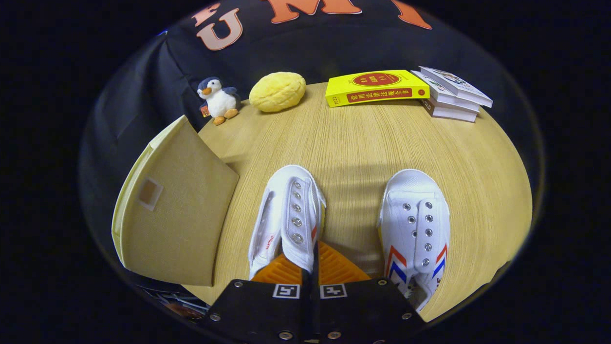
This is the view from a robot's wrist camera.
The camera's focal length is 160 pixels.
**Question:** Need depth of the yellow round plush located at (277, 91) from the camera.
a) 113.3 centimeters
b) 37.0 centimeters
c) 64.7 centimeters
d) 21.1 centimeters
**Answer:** b)

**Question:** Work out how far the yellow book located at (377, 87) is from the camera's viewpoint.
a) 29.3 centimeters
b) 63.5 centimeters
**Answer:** a)

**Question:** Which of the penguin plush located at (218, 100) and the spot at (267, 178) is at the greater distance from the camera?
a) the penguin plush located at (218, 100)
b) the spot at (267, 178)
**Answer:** a)

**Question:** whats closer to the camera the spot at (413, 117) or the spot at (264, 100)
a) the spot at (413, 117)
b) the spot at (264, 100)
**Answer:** a)

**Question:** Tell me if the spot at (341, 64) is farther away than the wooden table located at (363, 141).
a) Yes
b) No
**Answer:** a)

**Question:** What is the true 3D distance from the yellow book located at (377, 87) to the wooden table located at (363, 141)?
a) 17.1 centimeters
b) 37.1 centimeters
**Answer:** a)

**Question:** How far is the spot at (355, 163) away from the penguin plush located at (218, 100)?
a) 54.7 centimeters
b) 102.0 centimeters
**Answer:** a)

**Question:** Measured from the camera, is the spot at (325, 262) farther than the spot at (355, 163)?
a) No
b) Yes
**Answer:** a)

